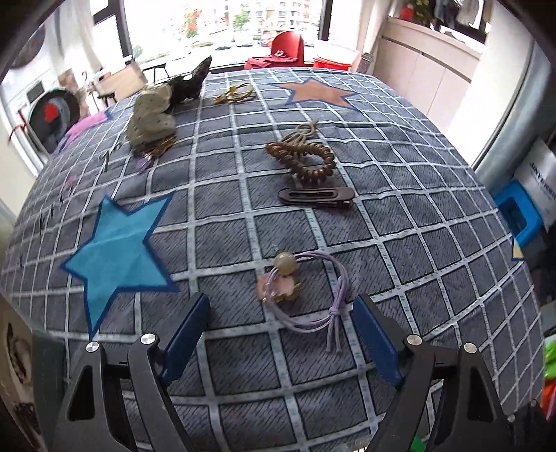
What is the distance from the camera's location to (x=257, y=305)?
0.393 ft

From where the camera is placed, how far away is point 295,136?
200 mm

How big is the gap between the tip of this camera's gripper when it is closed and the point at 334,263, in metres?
0.04

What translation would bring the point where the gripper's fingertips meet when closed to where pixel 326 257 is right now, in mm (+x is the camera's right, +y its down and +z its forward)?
(30, -22, 5)

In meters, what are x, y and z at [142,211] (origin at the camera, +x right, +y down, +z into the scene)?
(-0.115, -0.022, 0.152)

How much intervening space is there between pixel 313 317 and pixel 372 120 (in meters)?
0.26

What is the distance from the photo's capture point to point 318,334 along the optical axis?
0.11 metres

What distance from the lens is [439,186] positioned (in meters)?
0.18

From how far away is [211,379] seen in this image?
0.316 ft

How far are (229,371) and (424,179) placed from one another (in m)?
0.24

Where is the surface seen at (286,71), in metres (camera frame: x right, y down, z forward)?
(0.013, -0.337, 0.338)

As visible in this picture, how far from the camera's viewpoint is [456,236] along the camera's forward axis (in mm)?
149

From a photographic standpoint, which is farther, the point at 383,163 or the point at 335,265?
the point at 383,163

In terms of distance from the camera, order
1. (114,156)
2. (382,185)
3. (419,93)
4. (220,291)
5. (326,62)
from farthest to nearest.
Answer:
1. (326,62)
2. (419,93)
3. (114,156)
4. (382,185)
5. (220,291)

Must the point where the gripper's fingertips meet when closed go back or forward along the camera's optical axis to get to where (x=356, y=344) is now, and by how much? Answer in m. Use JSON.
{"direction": "back", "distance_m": 0.022}

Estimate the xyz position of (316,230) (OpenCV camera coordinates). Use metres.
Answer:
(0.025, -0.005, 0.147)

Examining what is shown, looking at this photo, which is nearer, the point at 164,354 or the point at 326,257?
the point at 164,354

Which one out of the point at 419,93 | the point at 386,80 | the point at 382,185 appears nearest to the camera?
the point at 382,185

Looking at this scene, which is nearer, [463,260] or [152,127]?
[463,260]

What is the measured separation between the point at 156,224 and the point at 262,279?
0.307ft

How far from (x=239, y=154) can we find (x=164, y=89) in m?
0.14

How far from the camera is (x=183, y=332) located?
75mm

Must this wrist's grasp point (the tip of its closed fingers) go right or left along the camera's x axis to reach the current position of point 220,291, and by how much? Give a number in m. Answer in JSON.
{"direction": "left", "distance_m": 0.036}

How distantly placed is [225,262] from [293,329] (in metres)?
0.06

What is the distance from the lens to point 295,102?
0.819 feet

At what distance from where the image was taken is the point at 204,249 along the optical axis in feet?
0.45

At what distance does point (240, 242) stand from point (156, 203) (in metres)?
0.09
